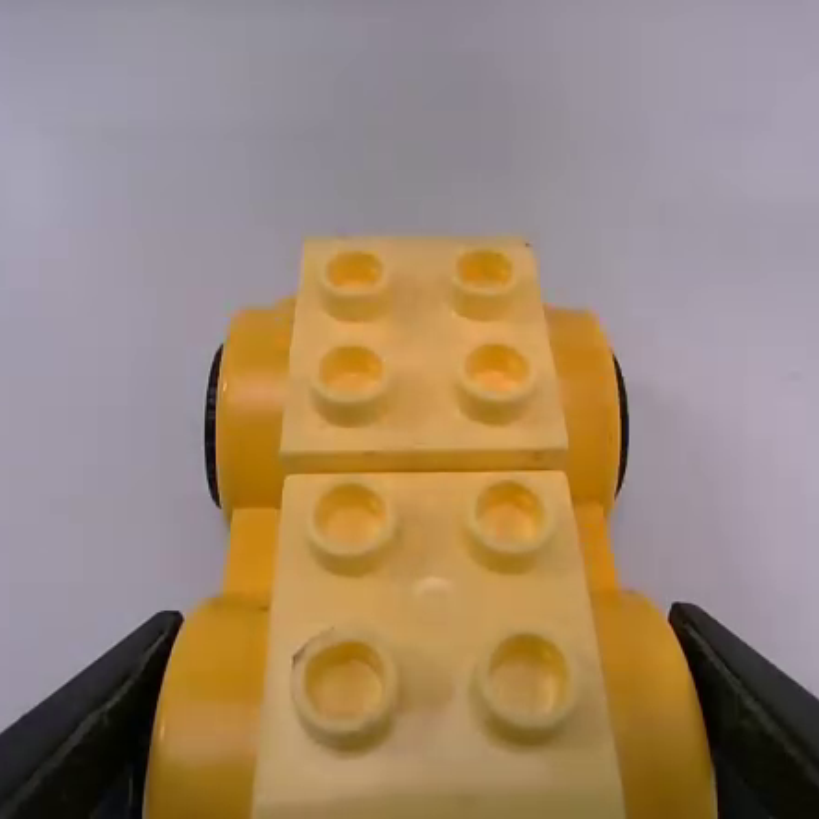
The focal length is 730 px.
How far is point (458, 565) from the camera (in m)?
0.073
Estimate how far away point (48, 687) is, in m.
0.103
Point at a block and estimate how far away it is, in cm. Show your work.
Position in the image: (432, 688)
Endpoints: (270, 644), (596, 644)
Size in pixels = 596 - 270 = 326 px
Physical size ~ 3.1 cm
Distance from the camera = focal length * physical size / size in pixels = 730 * 3.1 / 326 = 6.9 cm
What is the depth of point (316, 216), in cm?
17.2
